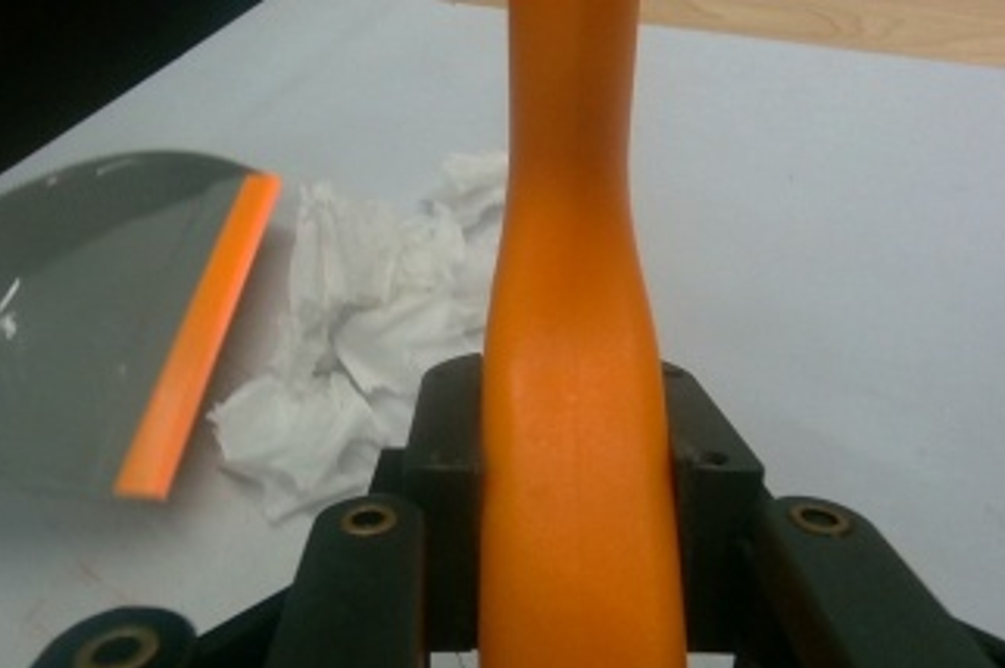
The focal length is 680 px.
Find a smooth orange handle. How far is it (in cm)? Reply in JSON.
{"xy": [582, 635], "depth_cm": 6.9}
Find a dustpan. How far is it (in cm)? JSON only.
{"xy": [32, 341], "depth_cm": 33.8}
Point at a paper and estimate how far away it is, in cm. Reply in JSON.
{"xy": [388, 282], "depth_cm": 26.4}
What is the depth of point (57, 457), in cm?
28.6
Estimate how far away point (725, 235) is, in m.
0.28
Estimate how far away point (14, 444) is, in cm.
29.6
